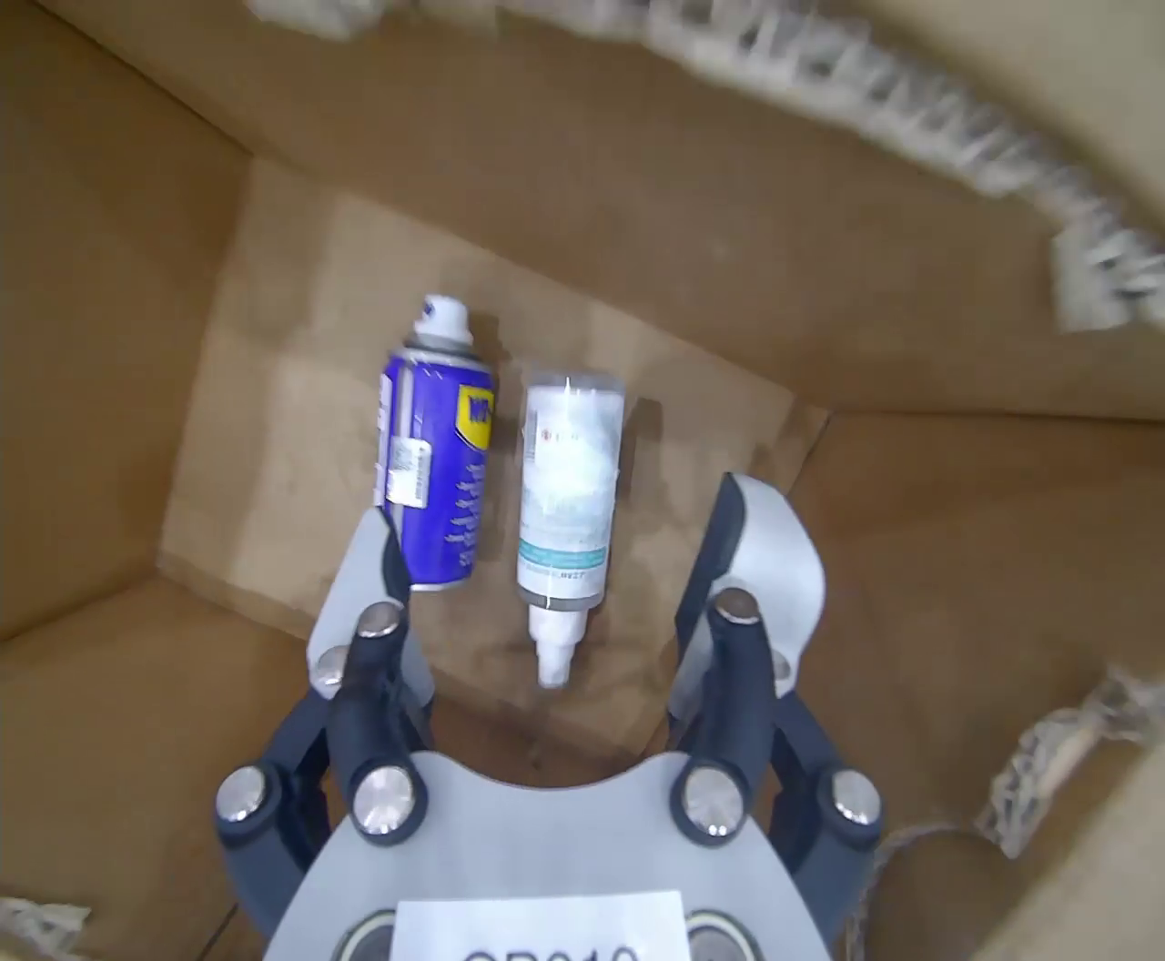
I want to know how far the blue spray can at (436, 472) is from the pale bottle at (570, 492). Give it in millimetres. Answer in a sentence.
That's roughly 54 mm.
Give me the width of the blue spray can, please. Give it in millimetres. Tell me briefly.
Approximately 44 mm.
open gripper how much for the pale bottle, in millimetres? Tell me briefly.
Looks like 37 mm.
